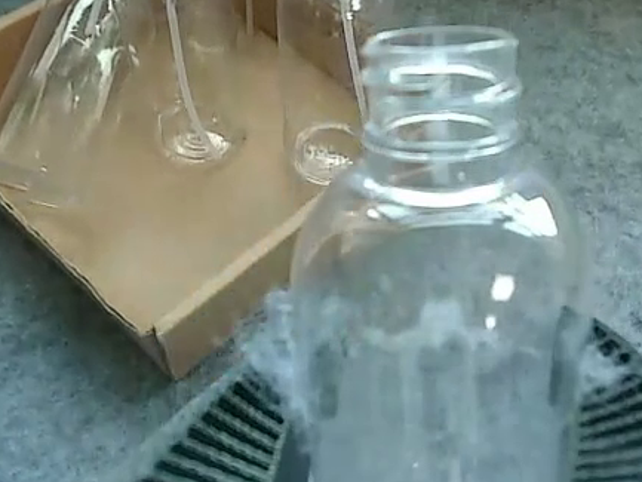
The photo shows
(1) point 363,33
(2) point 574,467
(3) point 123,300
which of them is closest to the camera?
(2) point 574,467

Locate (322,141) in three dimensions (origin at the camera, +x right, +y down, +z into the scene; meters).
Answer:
(0.001, -0.041, 0.273)

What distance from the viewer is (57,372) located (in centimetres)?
24.1

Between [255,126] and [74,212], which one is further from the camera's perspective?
[255,126]

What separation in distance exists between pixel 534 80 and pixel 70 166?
219mm

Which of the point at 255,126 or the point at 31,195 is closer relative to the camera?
the point at 31,195

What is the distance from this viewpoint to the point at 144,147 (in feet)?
0.96

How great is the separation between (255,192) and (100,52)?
0.273 feet

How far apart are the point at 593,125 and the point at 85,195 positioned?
231 millimetres

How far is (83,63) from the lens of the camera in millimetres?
277

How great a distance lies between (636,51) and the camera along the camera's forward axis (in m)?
0.34

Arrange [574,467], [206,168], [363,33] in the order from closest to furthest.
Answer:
[574,467] < [363,33] < [206,168]

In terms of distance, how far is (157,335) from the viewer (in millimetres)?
204

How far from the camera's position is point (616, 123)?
1.027 ft

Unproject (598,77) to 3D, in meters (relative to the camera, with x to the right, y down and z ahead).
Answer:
(0.141, -0.083, 0.330)

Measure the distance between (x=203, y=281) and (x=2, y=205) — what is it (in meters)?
0.07

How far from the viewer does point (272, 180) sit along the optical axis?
0.937 ft

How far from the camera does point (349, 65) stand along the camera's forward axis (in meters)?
0.24

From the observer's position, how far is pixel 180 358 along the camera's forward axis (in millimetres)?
225

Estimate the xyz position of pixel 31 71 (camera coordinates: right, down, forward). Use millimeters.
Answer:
(-112, -66, 271)

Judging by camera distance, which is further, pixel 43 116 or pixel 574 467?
pixel 43 116

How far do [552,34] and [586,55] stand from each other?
2.2 centimetres

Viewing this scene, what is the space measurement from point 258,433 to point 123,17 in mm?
223
